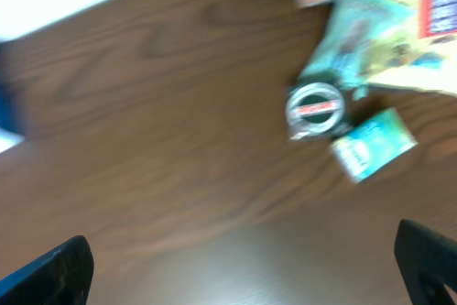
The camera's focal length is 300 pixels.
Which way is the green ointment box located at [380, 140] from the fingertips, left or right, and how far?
16.1 centimeters to the right.
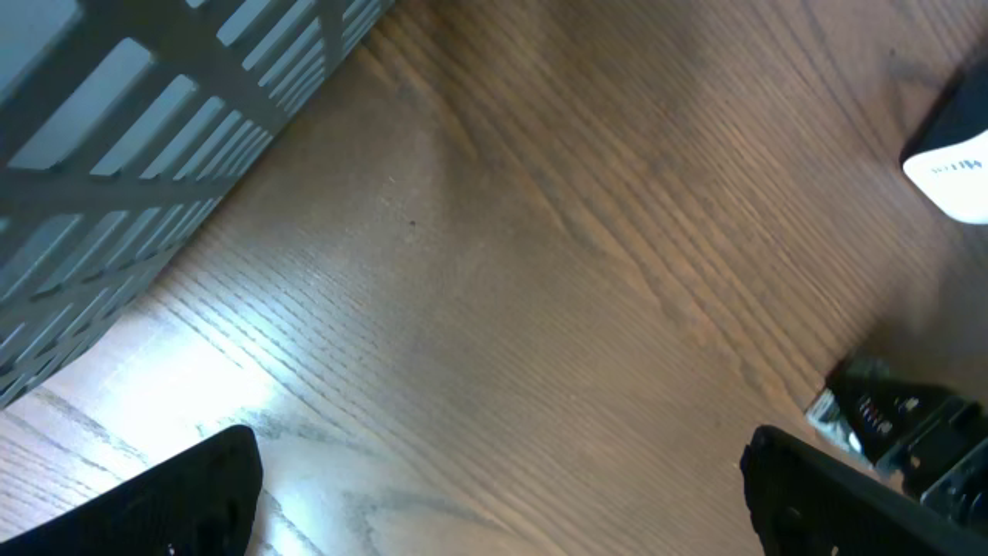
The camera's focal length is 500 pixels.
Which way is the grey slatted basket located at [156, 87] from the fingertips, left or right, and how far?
7.5 centimeters to the left.
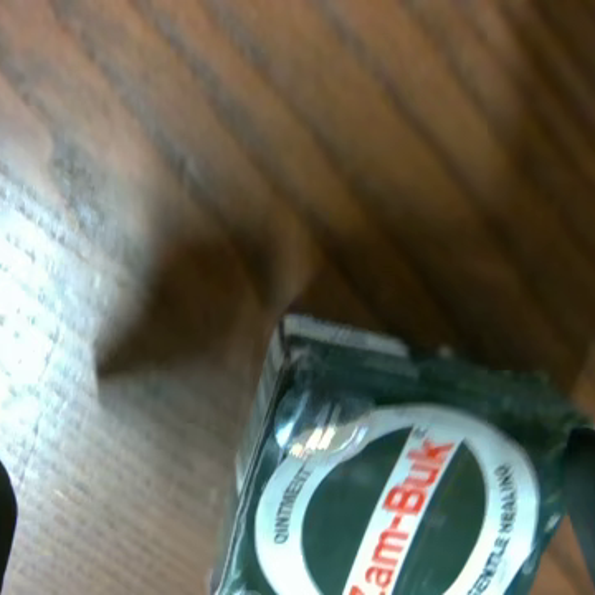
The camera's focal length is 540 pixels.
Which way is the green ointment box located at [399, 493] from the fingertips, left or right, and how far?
2.4 centimeters to the right.
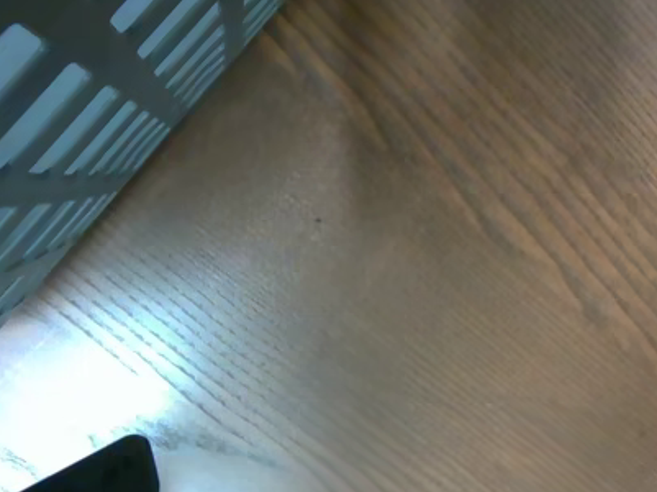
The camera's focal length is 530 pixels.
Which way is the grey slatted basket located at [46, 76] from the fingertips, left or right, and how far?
7.5 centimeters to the left.
